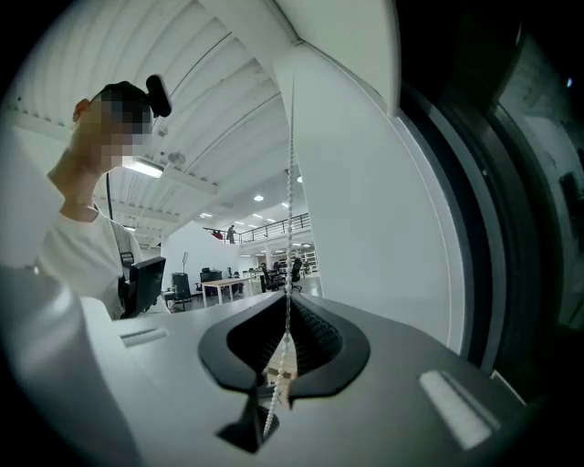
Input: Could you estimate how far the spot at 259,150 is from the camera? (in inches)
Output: It's about 65.8 in away.
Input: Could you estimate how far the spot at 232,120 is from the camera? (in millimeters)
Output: The depth is 1169 mm.
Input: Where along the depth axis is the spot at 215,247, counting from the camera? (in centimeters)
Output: Roughly 444.8 cm from the viewpoint.
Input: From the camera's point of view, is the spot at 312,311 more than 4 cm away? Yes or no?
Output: yes
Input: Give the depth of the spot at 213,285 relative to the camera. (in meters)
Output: Approximately 2.726 m.
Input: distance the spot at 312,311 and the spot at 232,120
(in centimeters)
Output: Close to 175.4 cm.
